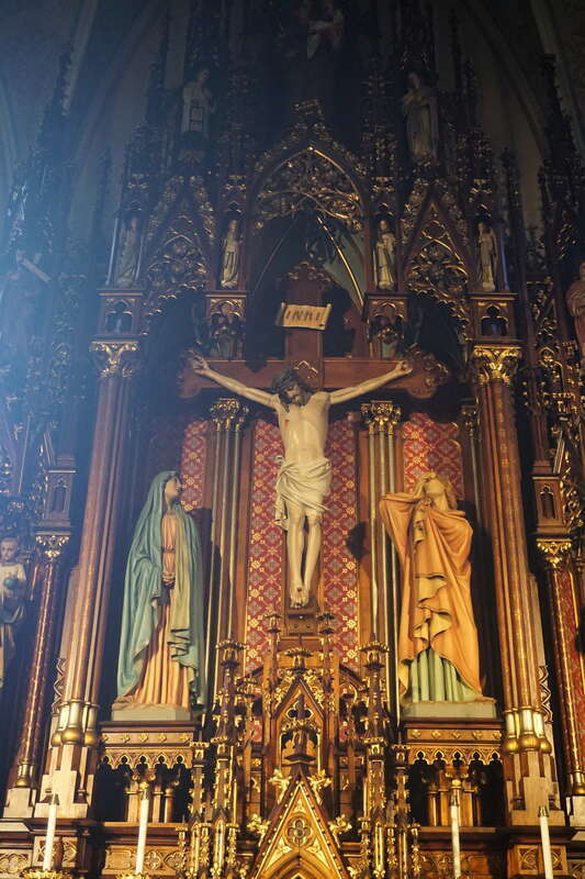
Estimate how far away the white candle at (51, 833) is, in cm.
613.7
